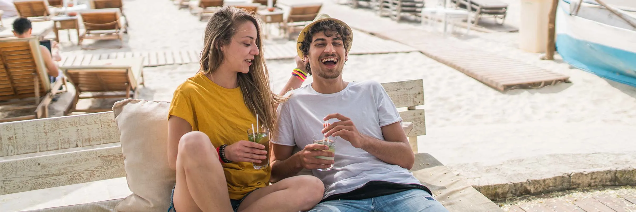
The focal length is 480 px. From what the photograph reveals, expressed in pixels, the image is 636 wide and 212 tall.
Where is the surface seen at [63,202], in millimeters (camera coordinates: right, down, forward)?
(-1829, 695, 3439)

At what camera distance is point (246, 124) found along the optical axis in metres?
2.30

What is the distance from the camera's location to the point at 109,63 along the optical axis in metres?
6.34

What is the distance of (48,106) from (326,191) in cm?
496

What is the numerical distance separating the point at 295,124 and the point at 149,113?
29.1 inches

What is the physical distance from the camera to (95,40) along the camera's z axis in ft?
34.3

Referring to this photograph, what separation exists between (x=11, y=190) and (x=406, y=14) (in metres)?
13.8

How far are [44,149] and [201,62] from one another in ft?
3.23

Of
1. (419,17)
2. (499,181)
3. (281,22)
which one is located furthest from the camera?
(419,17)

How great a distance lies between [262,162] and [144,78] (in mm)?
5552

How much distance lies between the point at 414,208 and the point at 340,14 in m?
13.1

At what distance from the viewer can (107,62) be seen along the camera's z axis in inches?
258

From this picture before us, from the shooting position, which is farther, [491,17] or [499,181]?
[491,17]

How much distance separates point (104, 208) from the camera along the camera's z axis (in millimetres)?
2416

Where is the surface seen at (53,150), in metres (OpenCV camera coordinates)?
(-1.38, 0.23, 2.51)

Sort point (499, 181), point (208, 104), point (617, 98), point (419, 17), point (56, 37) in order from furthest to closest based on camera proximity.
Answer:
point (419, 17) > point (56, 37) > point (617, 98) > point (499, 181) > point (208, 104)

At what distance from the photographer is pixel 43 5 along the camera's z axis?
11.8m

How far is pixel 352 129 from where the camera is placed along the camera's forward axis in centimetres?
229

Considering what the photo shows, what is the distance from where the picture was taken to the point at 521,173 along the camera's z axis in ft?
10.5

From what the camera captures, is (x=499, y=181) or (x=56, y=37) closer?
(x=499, y=181)

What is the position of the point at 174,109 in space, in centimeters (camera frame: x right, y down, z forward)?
(-63, 1, 211)

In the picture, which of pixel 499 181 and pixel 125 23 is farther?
pixel 125 23

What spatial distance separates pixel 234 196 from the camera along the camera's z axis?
220 centimetres
